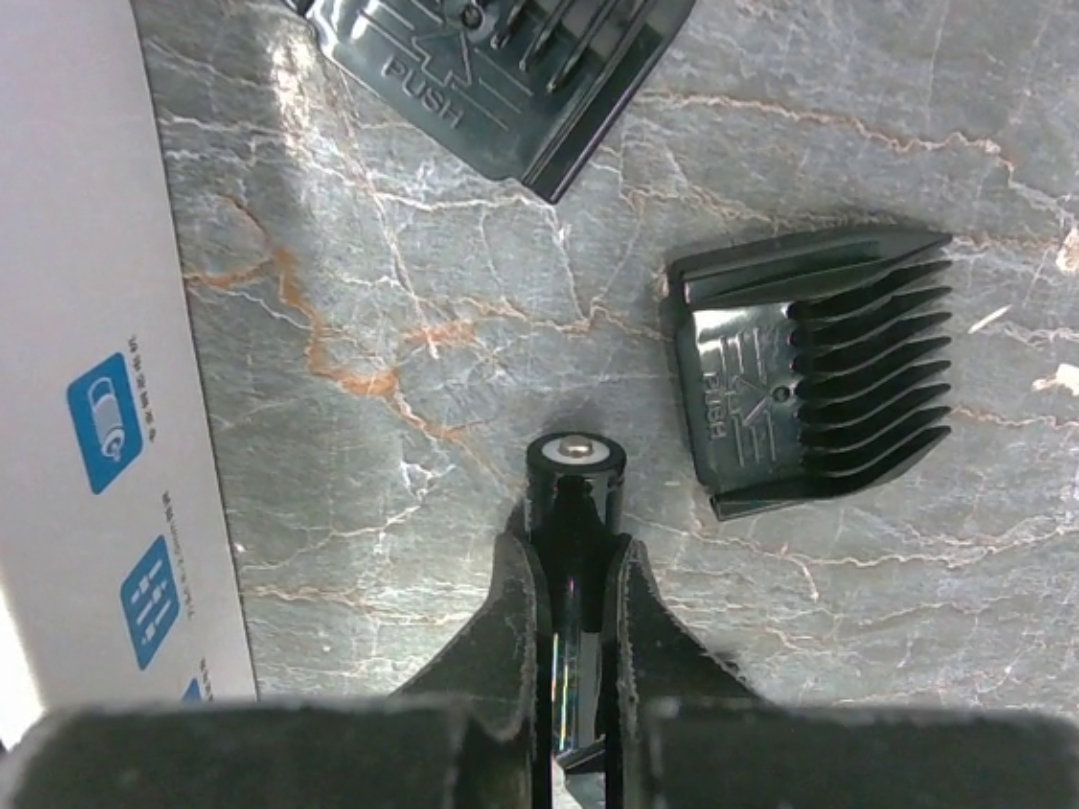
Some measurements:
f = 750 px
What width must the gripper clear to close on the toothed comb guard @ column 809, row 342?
A gripper closing on the toothed comb guard @ column 809, row 342 needs an opening of about 4.9 cm.

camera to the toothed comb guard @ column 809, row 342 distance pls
The toothed comb guard @ column 809, row 342 has a depth from the camera of 12.6 cm.

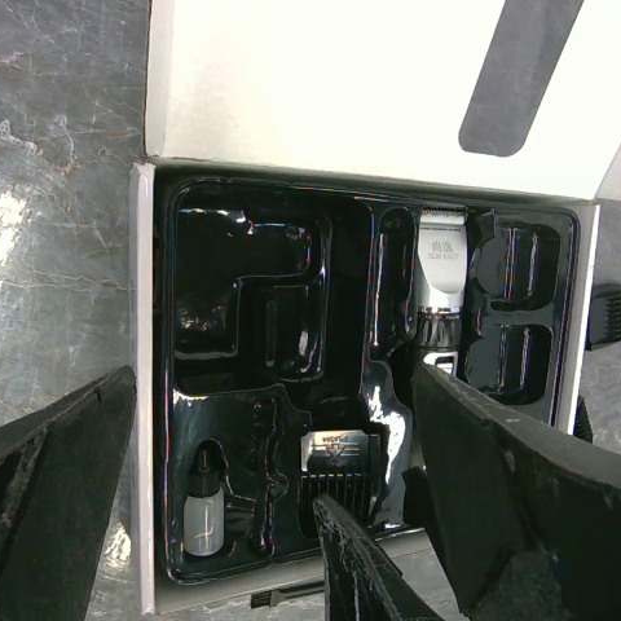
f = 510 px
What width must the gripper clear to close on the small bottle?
A gripper closing on the small bottle needs an opening of about 1.9 cm.

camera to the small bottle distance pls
The small bottle has a depth from the camera of 24.6 cm.

